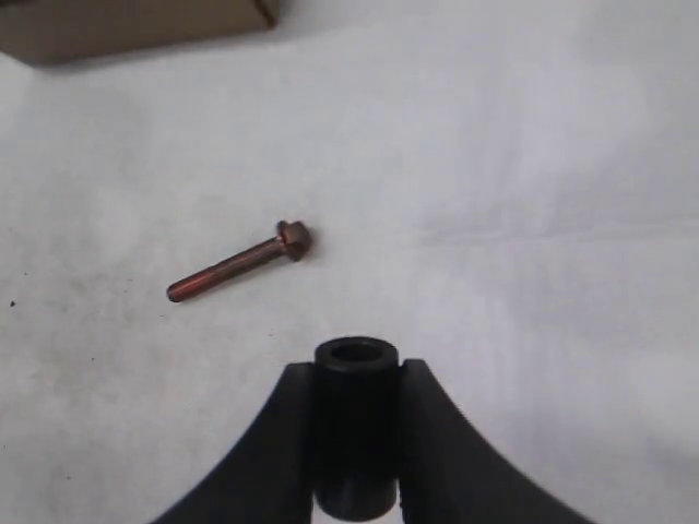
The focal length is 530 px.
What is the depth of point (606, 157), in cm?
22.8
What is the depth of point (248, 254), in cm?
25.0
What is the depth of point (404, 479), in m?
0.10
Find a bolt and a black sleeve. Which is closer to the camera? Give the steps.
Bolt: at (239, 263), depth ≈ 25.1 cm
Black sleeve: at (356, 421), depth ≈ 10.0 cm
Comparison: 10.0 < 25.1
Closer: black sleeve
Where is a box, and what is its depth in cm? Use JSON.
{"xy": [131, 25], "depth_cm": 26.2}
